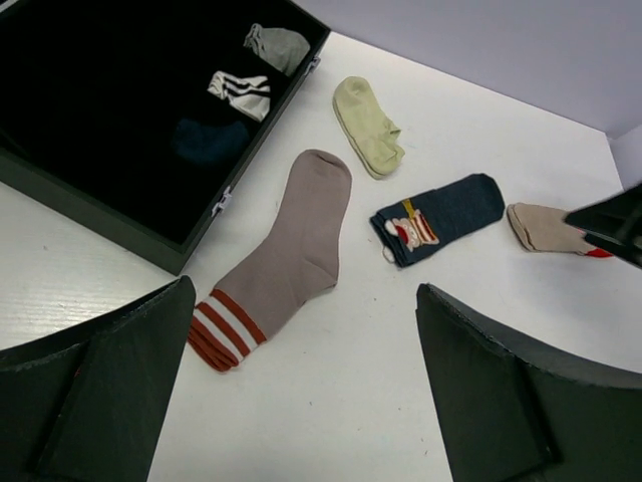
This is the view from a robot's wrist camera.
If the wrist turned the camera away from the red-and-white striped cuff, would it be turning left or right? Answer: Right
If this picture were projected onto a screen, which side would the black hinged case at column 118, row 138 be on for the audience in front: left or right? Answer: Left
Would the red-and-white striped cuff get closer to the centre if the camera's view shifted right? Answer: No
